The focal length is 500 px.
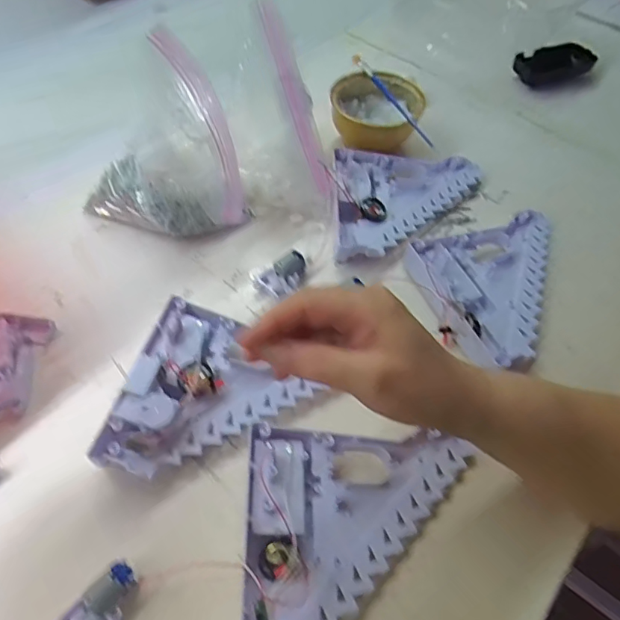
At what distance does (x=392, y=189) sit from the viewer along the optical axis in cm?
50.0

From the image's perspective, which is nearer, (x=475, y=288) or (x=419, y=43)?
(x=475, y=288)

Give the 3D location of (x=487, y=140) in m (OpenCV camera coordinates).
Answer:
(0.255, -0.244, 0.712)

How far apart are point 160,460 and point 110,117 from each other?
24.26 inches

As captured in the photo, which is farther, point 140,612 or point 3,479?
point 3,479

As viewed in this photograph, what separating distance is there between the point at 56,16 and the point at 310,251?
22.99 inches

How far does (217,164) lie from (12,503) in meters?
0.290

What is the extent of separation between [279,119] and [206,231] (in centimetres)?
12.7

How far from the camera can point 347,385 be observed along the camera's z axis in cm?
25.2

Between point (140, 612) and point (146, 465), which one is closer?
point (140, 612)

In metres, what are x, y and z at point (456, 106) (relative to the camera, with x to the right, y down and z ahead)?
(0.216, -0.300, 0.730)

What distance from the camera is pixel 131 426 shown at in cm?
33.4

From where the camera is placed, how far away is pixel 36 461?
0.349 meters

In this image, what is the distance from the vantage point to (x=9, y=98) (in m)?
0.755

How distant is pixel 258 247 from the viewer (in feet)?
1.547

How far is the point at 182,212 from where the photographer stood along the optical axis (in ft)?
1.473

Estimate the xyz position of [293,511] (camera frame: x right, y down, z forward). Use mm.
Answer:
(-10, 129, 317)

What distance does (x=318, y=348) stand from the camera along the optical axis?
0.253 metres

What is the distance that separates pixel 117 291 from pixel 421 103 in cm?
36.4

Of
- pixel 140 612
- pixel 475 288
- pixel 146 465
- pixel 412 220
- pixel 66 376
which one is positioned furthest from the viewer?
pixel 412 220

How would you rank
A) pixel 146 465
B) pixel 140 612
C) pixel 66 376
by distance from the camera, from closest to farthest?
pixel 140 612
pixel 146 465
pixel 66 376

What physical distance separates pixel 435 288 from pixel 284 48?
257 mm

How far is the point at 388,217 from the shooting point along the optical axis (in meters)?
0.477
